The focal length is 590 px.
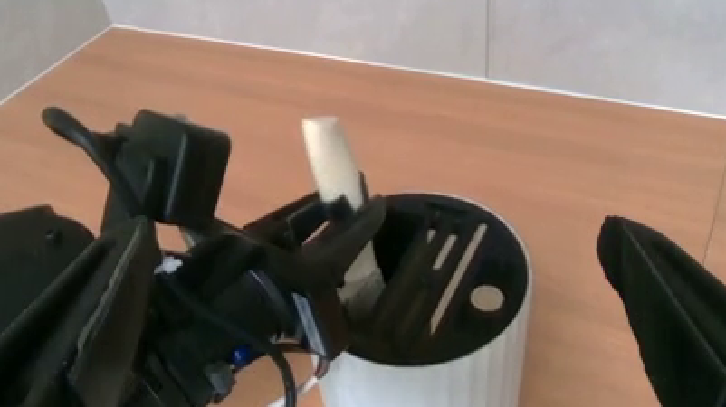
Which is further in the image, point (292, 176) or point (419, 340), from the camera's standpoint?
point (292, 176)

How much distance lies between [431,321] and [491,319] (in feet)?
0.122

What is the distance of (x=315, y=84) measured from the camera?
3.054 ft

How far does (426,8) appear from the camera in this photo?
0.816 m

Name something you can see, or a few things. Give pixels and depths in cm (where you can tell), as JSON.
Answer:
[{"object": "white handle", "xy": [335, 163]}, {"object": "holder", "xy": [440, 400], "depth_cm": 36.6}]

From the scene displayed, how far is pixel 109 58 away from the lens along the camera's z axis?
1095 millimetres

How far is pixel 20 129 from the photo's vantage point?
1000mm

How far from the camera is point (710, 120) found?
0.734m

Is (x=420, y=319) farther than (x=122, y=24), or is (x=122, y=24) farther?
(x=122, y=24)

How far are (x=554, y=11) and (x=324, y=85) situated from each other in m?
0.347

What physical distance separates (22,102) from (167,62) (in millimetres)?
269

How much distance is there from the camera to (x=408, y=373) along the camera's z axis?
350 millimetres

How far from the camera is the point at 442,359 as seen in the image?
1.153 ft

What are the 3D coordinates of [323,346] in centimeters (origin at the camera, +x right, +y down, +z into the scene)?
(-2.1, 7.7, 31.1)

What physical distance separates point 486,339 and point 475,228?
88 mm

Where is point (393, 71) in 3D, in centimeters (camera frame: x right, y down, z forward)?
(4.6, -19.9, 91.6)

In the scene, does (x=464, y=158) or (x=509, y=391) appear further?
(x=464, y=158)

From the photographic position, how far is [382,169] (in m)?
0.766
